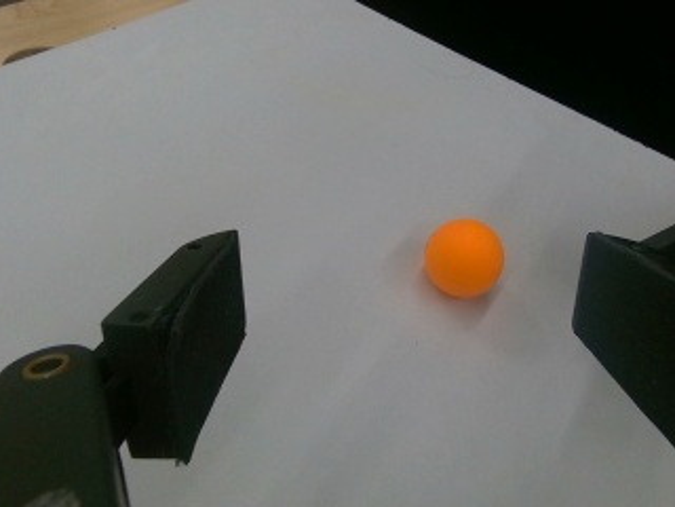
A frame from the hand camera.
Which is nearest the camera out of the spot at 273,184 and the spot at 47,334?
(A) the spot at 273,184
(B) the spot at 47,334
B
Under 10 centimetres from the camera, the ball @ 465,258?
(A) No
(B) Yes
A
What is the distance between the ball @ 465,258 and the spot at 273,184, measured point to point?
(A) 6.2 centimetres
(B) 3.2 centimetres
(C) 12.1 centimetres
C
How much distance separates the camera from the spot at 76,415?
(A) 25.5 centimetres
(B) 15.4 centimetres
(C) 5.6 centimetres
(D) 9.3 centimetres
C
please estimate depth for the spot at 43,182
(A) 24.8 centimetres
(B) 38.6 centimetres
A
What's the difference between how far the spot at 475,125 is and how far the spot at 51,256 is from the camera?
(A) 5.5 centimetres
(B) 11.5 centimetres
B
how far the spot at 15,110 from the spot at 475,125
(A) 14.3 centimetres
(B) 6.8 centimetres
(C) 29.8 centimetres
C
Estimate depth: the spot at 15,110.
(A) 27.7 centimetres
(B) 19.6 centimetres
A
